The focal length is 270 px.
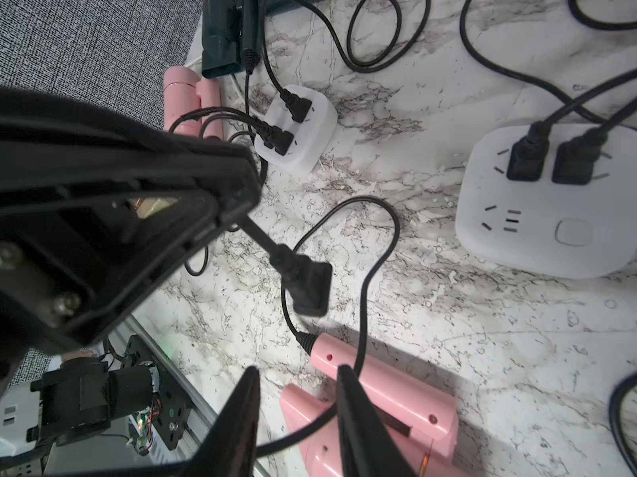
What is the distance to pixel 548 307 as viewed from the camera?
214mm

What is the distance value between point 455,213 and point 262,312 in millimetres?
247

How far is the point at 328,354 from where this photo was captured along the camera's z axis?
10.21 inches

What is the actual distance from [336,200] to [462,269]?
0.480ft

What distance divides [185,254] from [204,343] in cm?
36.7

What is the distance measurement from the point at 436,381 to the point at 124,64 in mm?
781

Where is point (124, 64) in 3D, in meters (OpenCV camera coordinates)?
(-0.433, -0.362, 0.554)

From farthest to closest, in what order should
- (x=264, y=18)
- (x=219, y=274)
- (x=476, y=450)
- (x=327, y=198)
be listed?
(x=264, y=18), (x=219, y=274), (x=327, y=198), (x=476, y=450)

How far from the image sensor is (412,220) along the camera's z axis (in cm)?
27.4

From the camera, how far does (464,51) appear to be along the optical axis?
0.906 feet

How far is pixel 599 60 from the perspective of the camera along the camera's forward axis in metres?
0.224

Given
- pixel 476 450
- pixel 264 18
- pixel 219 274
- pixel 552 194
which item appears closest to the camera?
pixel 552 194

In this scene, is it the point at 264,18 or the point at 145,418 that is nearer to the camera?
the point at 145,418

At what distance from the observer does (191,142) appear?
0.071m

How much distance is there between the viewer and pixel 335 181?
1.073ft

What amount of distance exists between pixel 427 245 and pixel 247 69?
37.7 centimetres

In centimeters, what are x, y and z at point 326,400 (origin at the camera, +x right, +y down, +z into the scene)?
(0.7, 15.8, 28.5)

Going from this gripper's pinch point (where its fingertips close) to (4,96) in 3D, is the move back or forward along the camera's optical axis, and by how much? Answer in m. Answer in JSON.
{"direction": "back", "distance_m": 0.048}

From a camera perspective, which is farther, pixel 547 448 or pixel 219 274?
pixel 219 274

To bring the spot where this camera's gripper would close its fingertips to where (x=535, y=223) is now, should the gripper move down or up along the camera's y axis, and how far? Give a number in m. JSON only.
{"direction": "up", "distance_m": 0.058}

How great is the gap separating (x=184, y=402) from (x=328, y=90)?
455mm

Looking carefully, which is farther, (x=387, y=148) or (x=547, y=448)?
(x=387, y=148)

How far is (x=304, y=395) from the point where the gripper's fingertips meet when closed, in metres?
0.171

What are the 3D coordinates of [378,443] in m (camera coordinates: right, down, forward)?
(0.014, 0.046, 0.067)

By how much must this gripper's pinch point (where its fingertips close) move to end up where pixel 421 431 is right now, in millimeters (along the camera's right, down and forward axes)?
(84, 90, 119)

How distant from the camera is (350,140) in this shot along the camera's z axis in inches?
12.81

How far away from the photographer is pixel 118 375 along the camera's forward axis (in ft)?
1.227
